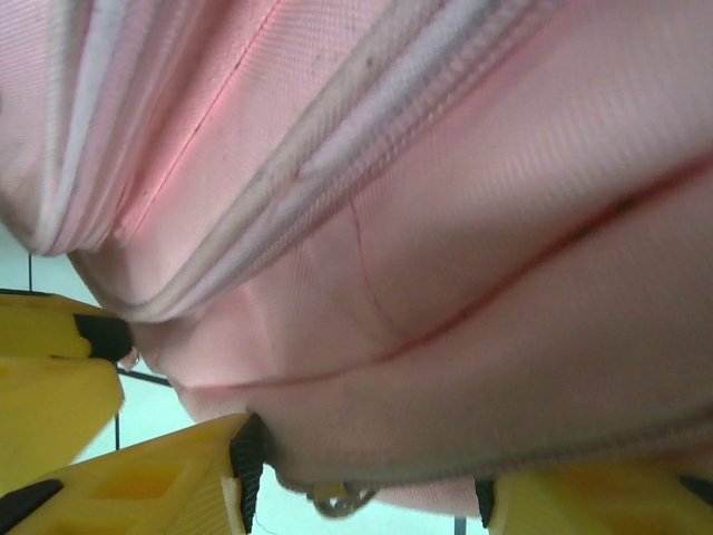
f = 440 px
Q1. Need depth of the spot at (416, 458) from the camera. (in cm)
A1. about 7.1 cm

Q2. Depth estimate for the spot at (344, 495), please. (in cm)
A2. about 8.4 cm

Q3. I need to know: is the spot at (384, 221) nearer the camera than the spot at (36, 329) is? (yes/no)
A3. yes

